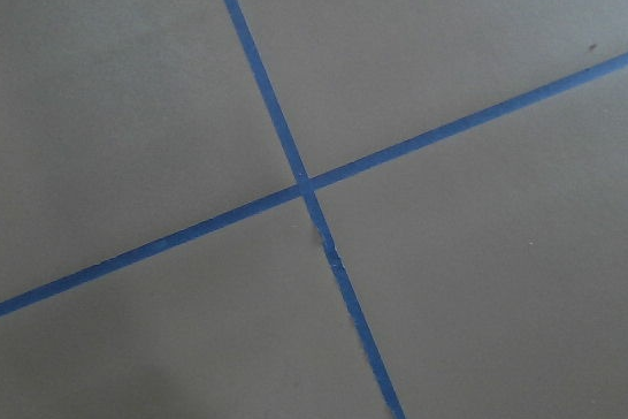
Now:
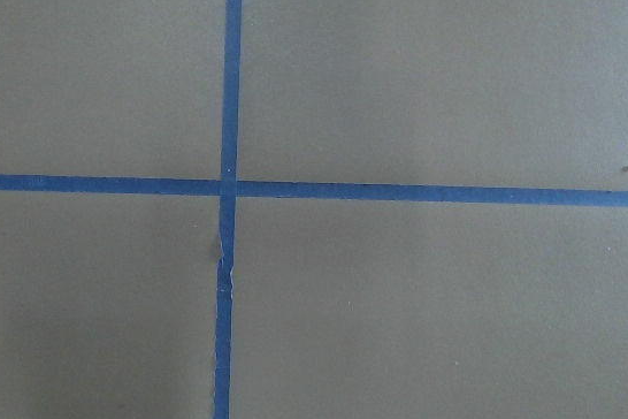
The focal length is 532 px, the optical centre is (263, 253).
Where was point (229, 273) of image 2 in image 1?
[334, 250]
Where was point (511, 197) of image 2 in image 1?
[517, 103]
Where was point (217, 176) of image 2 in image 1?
[294, 182]
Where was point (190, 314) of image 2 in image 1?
[319, 293]
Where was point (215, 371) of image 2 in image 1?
[356, 327]
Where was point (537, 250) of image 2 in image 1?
[554, 135]
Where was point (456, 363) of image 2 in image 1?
[530, 244]
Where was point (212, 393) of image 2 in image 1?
[360, 344]
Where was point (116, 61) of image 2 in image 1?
[181, 127]
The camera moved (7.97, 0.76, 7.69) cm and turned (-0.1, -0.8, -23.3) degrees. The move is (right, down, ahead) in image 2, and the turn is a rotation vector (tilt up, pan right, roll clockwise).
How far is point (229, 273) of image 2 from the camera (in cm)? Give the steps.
Same point in image 1: (334, 250)
Lens distortion: small
With the camera's turn undone = (334, 250) rotated by (0.1, 0.8, 23.3) degrees = (337, 279)
Parallax in x = 337 − 229 = 108 px
Pixels from centre = 337 − 263 = 74 px
Depth = (focal length × move right − pixels from centre × move ahead) / parallax = (532 × 7.97 − 74 × 7.69) / 108 = (4240.04 − 569.06) / 108 = 3670.98 / 108 = 34.0 cm
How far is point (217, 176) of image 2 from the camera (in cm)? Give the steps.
Same point in image 1: (294, 182)
Lens distortion: small
With the camera's turn undone = (294, 182) rotated by (0.1, 0.8, 23.3) degrees = (327, 201)
Parallax in x = 327 − 217 = 110 px
Pixels from centre = 327 − 263 = 64 px
Depth = (focal length × move right − pixels from centre × move ahead) / parallax = (532 × 7.97 − 64 × 7.69) / 110 = (4240.04 − 492.16) / 110 = 3747.88 / 110 = 34.1 cm
